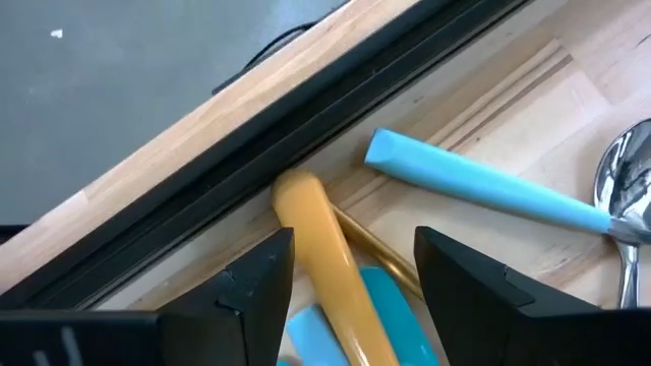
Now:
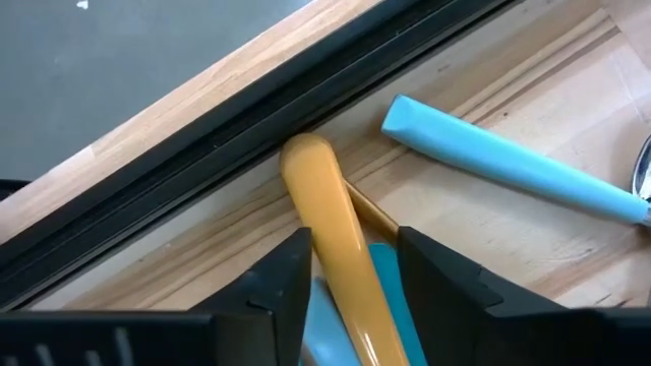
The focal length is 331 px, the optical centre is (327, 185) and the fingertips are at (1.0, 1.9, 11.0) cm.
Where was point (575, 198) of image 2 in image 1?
[547, 214]
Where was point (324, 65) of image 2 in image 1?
[307, 106]
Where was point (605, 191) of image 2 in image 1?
[572, 206]
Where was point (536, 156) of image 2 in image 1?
[509, 176]
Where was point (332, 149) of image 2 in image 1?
[319, 181]
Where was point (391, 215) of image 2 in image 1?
[381, 238]
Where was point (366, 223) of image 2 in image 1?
[357, 247]
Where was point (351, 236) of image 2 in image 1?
[340, 254]
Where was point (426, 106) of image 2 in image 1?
[405, 137]
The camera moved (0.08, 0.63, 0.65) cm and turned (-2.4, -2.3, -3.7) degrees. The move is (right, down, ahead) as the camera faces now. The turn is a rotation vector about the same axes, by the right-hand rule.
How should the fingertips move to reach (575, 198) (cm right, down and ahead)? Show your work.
Match in image 1: (547, 214)
Lens distortion: small
Corrected for the turn = (547, 214) rotated by (2.4, 2.3, 3.7) degrees = (564, 216)
Shift in y = 216 − 198 = 18 px
Pixels from centre = 216 − 185 = 31 px
Depth = (focal length × move down − pixels from centre × move ahead) / shift = (331 × 0.63 − 31 × 0.65) / 18 = (208.53 − 20.15) / 18 = 188.38 / 18 = 10.5 cm
Right of the camera = (x − centre x) × depth / focal length = (575 − 327) × 10.5 / 331 = 7.9 cm
Down from the camera = (y − centre y) × depth / focal length = (198 − 185) × 10.5 / 331 = 0.4 cm
From the fingertips = (right, down, depth) − fingertips = (7.9, 0.4, 10.5) − (1.0, 1.9, 11.0) = (6.9, -1.5, -0.5) cm
Would closing now pinch that exact spot? no
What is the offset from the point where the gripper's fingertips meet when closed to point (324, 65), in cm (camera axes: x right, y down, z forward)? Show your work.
Match in image 1: (307, 106)
Lens distortion: small
Corrected for the turn = (307, 106) rotated by (2.4, 2.3, 3.7) degrees = (326, 91)
Shift in y = 91 − 65 = 26 px
Pixels from centre = 91 − 185 = -94 px
Depth = (focal length × move down − pixels from centre × move ahead) / shift = (331 × 0.63 − (-94) × 0.65) / 26 = (208.53 − (-61.1)) / 26 = 269.63 / 26 = 10.4 cm
Right of the camera = (x − centre x) × depth / focal length = (324 − 327) × 10.4 / 331 = -0.1 cm
Down from the camera = (y − centre y) × depth / focal length = (65 − 185) × 10.4 / 331 = -3.8 cm
From the fingertips = (right, down, depth) − fingertips = (-0.1, -3.8, 10.4) − (1.0, 1.9, 11.0) = (-1.1, -5.7, -0.6) cm
Would closing now pinch that exact spot? no
